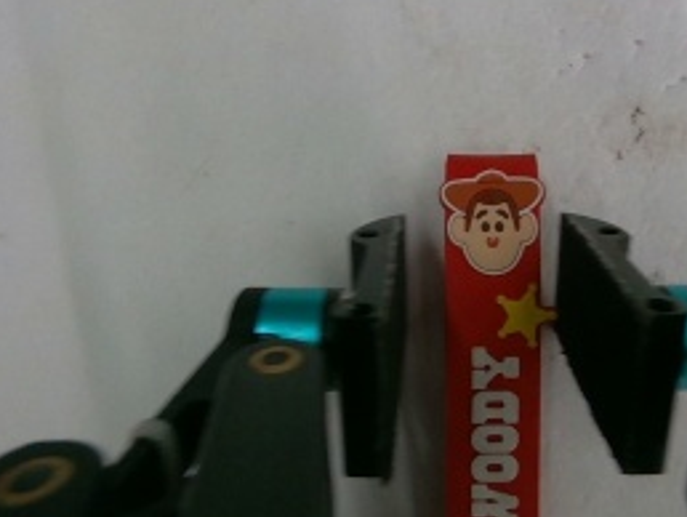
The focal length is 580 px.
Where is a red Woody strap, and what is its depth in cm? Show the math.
Pixel: (491, 193)
Opposite edges: (449, 358), (540, 358)
Size in pixels = 540 - 449 = 91 px
True size: about 1.5 cm
Distance from the camera = focal length * true size / size in pixels = 580 * 1.5 / 91 = 9.6 cm
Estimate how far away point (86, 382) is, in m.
0.11
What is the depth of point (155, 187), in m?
0.12
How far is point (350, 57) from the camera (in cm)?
12.0
